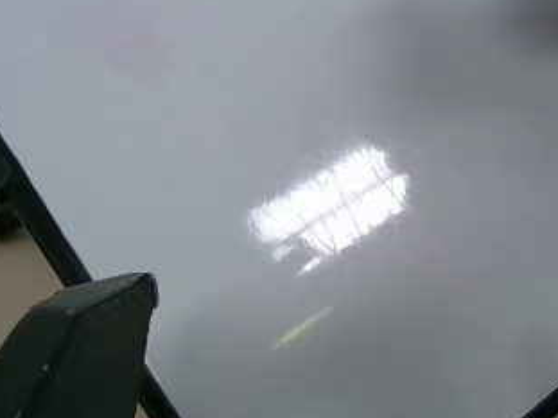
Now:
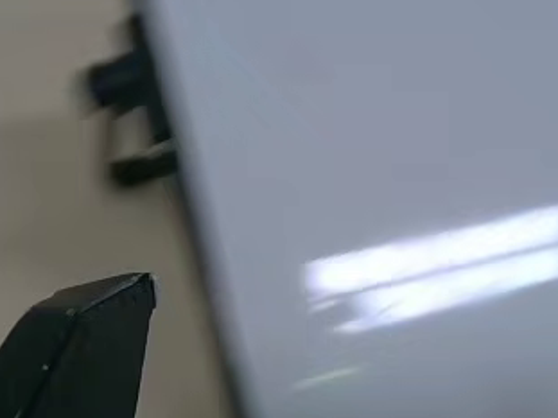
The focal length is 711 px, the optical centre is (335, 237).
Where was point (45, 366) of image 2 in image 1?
on the gripper
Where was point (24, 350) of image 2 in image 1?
on the gripper
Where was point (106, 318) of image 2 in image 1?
on the gripper
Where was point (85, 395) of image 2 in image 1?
on the gripper
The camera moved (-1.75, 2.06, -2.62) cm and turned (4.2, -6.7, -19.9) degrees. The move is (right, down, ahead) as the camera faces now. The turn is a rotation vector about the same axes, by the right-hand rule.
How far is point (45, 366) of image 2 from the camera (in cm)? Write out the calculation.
Match in image 1: it moves with the camera, so can't triangulate
Depth ~ 6.9 cm
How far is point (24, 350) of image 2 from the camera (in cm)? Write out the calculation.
Match in image 1: it moves with the camera, so can't triangulate
Depth ~ 7.1 cm
